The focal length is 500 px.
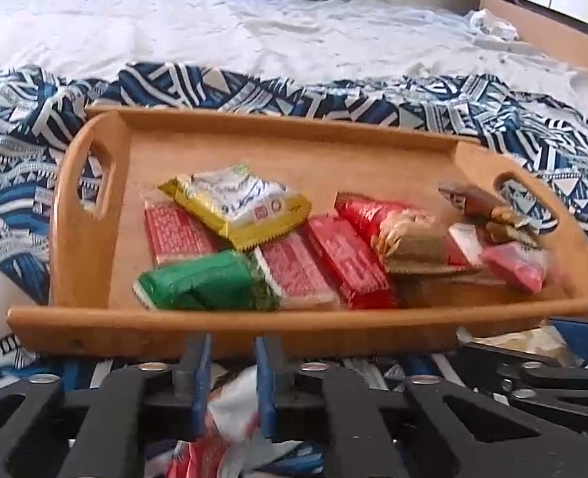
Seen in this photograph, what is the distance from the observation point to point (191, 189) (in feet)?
0.961

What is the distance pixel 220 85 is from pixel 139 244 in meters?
0.266

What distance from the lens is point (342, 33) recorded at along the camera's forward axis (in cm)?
92.5

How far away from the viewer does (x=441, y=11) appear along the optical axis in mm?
1487

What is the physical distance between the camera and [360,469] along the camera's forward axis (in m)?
0.067

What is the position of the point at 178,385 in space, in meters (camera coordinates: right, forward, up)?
(-0.024, 0.102, -0.031)

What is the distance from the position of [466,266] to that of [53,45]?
625 mm

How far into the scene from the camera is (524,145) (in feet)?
1.732

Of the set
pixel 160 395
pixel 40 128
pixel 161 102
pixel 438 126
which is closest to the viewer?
pixel 160 395

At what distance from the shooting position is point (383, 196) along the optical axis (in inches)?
14.91

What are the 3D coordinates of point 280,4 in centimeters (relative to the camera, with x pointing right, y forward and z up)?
(-2.2, 109.3, 54.7)

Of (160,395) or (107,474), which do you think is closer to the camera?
(107,474)

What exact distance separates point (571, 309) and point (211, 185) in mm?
235

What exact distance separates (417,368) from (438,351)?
0.065 feet

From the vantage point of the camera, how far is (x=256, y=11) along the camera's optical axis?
967 mm

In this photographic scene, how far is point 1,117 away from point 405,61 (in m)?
0.666

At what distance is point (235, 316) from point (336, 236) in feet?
0.307

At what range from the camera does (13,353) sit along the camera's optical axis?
198 millimetres

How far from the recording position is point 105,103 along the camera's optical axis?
418 millimetres

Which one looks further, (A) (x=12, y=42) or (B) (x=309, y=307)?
(A) (x=12, y=42)

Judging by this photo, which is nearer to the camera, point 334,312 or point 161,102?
point 334,312

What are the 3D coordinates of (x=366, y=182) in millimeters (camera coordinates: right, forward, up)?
(57, 390, 43)

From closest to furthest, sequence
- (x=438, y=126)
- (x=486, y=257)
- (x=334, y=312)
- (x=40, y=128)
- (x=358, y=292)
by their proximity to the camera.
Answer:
1. (x=334, y=312)
2. (x=358, y=292)
3. (x=486, y=257)
4. (x=40, y=128)
5. (x=438, y=126)
